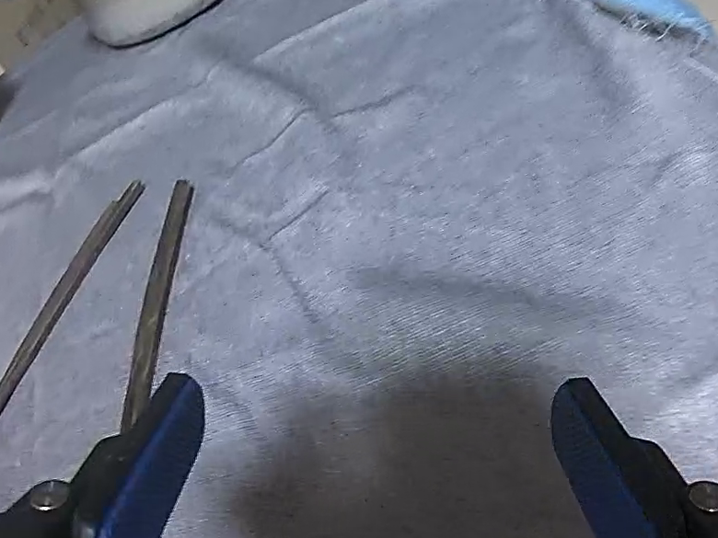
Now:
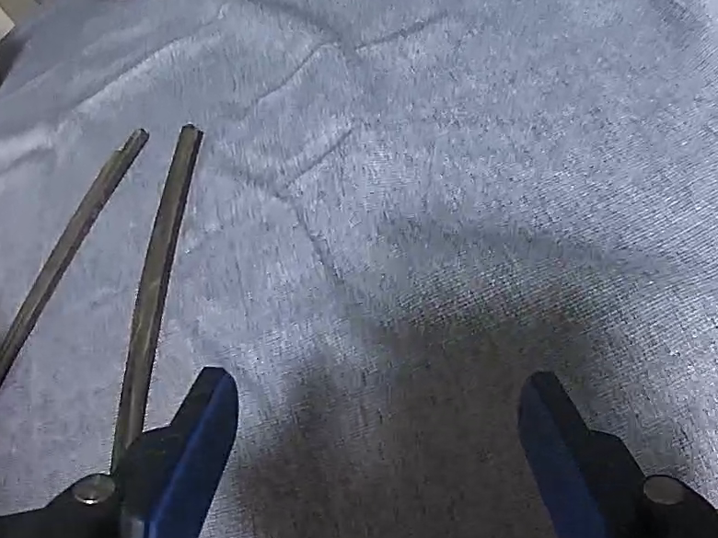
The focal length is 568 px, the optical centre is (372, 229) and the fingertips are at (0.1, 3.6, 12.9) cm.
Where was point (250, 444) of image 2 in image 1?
[236, 455]
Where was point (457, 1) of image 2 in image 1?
[422, 76]
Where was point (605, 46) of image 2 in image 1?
[548, 118]
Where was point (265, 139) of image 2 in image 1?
[250, 196]
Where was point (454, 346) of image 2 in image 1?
[409, 373]
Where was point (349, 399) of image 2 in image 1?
[320, 417]
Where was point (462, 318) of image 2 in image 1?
[416, 351]
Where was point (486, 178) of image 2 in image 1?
[440, 235]
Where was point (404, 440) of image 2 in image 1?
[370, 454]
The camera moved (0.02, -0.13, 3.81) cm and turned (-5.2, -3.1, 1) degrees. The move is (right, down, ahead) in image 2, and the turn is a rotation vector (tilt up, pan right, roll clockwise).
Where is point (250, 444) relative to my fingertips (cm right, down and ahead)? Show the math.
Same point in image 1: (236, 455)
Lens distortion: too large to triangulate
Depth by eye: about 17.3 cm
Right of the camera: about -4.0 cm
Down from the camera: about 7.0 cm
Offset = (right, down, depth) - fingertips = (-4.0, 7.0, 17.3) - (0.1, 3.6, 12.9) = (-4.1, 3.4, 4.4) cm
Between the fingers? no
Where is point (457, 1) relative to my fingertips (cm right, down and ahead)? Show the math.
Same point in image 1: (422, 76)
Lens distortion: too large to triangulate
Depth by eye: about 26.8 cm
Right of the camera: about 4.3 cm
Down from the camera: about -11.6 cm
Offset = (right, down, depth) - fingertips = (4.3, -11.6, 26.8) - (0.1, 3.6, 12.9) = (4.2, -15.2, 13.9) cm
Between the fingers? no
